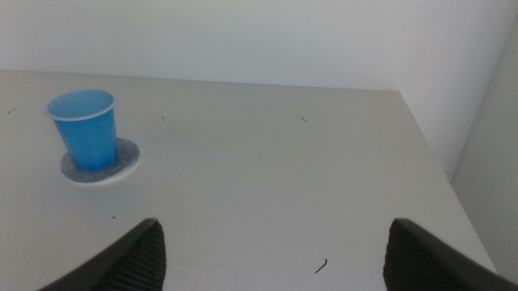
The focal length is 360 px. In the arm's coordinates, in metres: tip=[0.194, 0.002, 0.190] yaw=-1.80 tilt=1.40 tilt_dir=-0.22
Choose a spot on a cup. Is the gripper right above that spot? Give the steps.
Cup: at (79, 110)
Going straight down, the gripper lands: below the picture
Gap right in the picture ≈ -0.208 m
Gap up in the picture ≈ 0.286 m
Picture right, in the arm's axes = (cos(yaw), sin(yaw)) = (cos(-1.80), sin(-1.80)) = (-0.227, -0.974)
Picture up, in the arm's axes = (-sin(yaw), cos(yaw)) = (0.974, -0.227)
Move = gap right × picture right + gap up × picture up = -0.208 × (-0.227, -0.974) + 0.286 × (0.974, -0.227) = (0.326, 0.138) m
Target = tip + move = (0.194, 0.002) + (0.326, 0.138) = (0.520, 0.140) m
Distance to move = √(0.326² + 0.138²) = 0.354 m
Lined up (within 0.02 m)? 0.354 ≥ 0.02, so no
